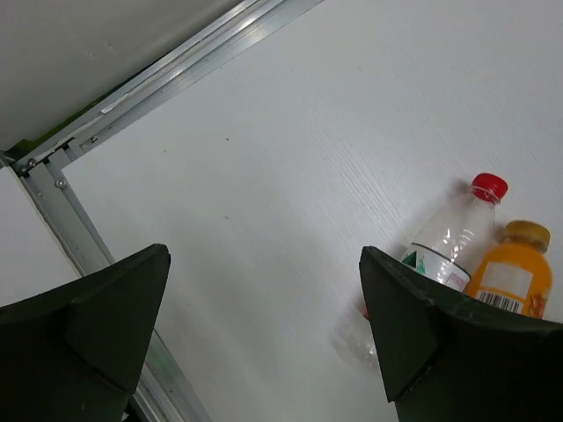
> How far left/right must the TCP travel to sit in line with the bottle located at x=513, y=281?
22.1 centimeters to the right
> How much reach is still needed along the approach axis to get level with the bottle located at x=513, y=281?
6.9 centimeters
